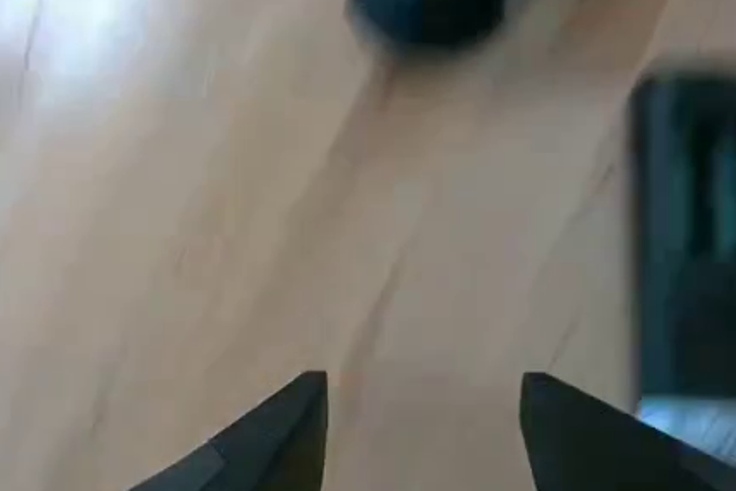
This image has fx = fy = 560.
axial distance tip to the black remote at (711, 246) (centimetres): 6.2
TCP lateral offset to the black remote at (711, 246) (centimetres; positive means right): 9.0
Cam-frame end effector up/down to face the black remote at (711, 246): up
